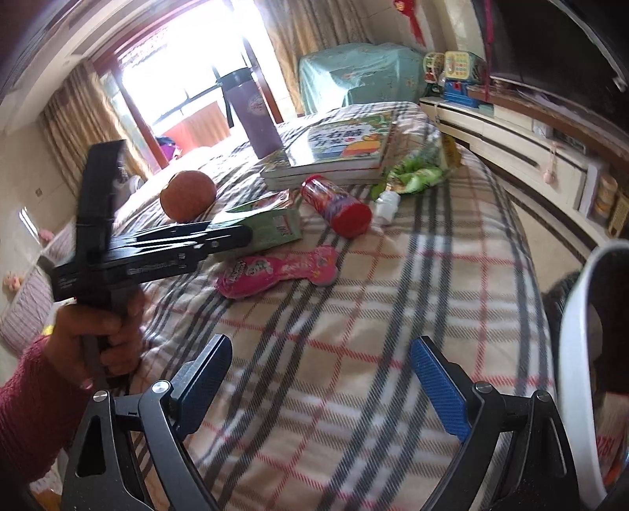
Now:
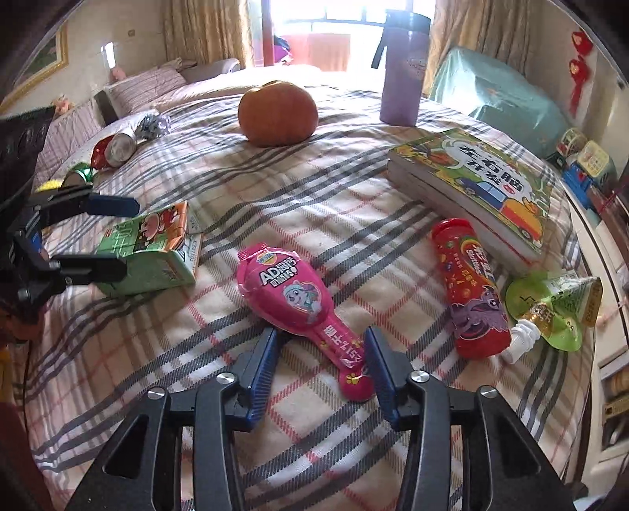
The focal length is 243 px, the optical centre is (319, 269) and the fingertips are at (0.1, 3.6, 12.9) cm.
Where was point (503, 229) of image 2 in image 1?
[346, 163]
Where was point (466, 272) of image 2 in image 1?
[320, 196]
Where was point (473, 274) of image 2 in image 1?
[323, 194]
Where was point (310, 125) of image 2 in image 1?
[212, 191]
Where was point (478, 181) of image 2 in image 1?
[323, 150]
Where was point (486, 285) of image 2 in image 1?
[335, 193]
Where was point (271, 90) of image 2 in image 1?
[176, 183]
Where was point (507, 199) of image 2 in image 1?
[348, 146]
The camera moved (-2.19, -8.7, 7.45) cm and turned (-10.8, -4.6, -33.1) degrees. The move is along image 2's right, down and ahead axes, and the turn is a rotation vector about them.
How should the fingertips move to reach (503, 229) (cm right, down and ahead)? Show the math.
In image 1: (346, 163)
Lens distortion: noticeable, but triangulation still works here
Without the rotation = (346, 163) rotated by (10.8, 4.6, 33.1) degrees = (443, 146)
Shift in y = 146 − 229 = -83 px
Pixels from centre = 146 − 269 = -123 px
Depth = (focal length × move down − pixels from centre × move ahead) / shift = (243 × (-8.7) − (-123) × 7.45) / (-83) = (-2114.1 − (-916.35)) / (-83) = -1197.75 / (-83) = 14.4 cm
Right of the camera ≈ 14.0 cm
Down from the camera ≈ -3.1 cm
From the fingertips = (right, down, depth) − fingertips = (14.0, -3.1, 14.4) − (0.1, 3.6, 12.9) = (13.9, -6.7, 1.5) cm
Would the fingertips close on that exact spot? no
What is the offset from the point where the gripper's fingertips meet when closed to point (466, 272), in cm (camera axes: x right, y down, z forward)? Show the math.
In image 1: (320, 196)
Lens distortion: noticeable, but triangulation still works here
Without the rotation = (320, 196) rotated by (10.8, 4.6, 33.1) degrees = (396, 164)
Shift in y = 164 − 272 = -108 px
Pixels from centre = 164 − 269 = -105 px
Depth = (focal length × move down − pixels from centre × move ahead) / shift = (243 × (-8.7) − (-105) × 7.45) / (-108) = (-2114.1 − (-782.25)) / (-108) = -1331.85 / (-108) = 12.3 cm
Right of the camera ≈ 8.5 cm
Down from the camera ≈ 0.2 cm
From the fingertips = (right, down, depth) − fingertips = (8.5, 0.2, 12.3) − (0.1, 3.6, 12.9) = (8.4, -3.4, -0.6) cm
Would the fingertips close on that exact spot? no
